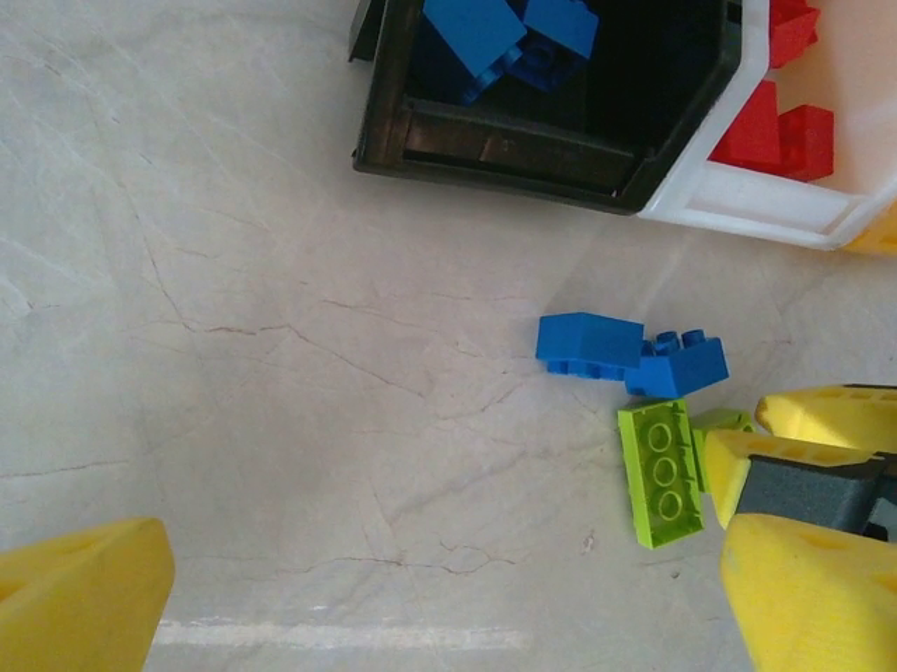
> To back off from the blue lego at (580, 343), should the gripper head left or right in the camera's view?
left
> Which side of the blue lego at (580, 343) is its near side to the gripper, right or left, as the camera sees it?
left
